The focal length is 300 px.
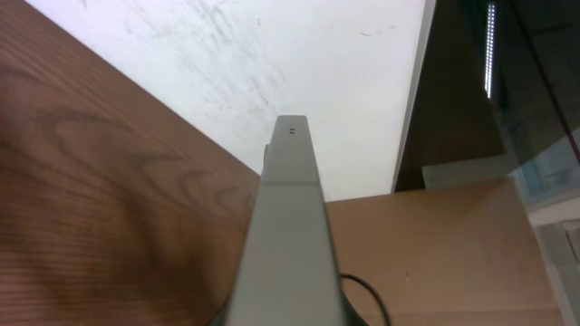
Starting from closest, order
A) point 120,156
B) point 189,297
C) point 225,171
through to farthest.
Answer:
point 120,156
point 189,297
point 225,171

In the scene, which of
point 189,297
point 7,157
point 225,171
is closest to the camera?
point 7,157

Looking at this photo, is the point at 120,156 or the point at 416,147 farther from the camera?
the point at 416,147

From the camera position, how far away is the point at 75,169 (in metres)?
0.283

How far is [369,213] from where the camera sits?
1.145 m

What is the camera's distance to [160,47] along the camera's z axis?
0.330m

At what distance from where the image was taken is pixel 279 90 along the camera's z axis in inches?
16.89

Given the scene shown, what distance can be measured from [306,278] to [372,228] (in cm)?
112.2

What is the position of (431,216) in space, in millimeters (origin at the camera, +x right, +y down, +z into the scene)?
(508, 194, 1070)

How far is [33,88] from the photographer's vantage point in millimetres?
256

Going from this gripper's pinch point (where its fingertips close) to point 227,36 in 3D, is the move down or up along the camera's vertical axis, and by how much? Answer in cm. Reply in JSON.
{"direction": "up", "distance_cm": 17.4}

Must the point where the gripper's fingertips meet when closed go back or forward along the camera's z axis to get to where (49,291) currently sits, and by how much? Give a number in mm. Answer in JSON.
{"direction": "forward", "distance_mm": 148}

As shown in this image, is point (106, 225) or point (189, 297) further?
point (189, 297)

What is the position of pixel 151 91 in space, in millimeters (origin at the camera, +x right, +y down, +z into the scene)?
(-195, -100, 405)

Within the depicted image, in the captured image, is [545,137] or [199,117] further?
[545,137]

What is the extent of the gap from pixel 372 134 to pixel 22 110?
20.95 inches

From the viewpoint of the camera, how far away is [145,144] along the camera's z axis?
0.384 meters

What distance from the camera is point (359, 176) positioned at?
0.886 m

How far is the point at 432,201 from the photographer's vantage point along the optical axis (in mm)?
1087

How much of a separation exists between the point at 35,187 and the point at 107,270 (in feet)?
0.352

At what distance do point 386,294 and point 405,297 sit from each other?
2.48 inches

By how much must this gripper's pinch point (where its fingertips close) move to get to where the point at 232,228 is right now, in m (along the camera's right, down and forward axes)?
(-0.120, 0.097, 0.495)

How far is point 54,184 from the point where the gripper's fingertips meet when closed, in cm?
27.0

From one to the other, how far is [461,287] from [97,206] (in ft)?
3.535

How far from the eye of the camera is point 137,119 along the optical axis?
0.376m

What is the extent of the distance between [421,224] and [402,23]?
2.975 ft

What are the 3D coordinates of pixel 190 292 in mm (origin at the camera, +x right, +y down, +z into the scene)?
(-149, 189, 428)
